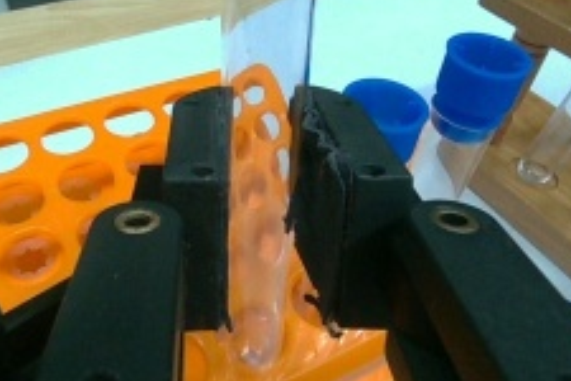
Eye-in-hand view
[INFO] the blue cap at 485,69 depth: 11 centimeters
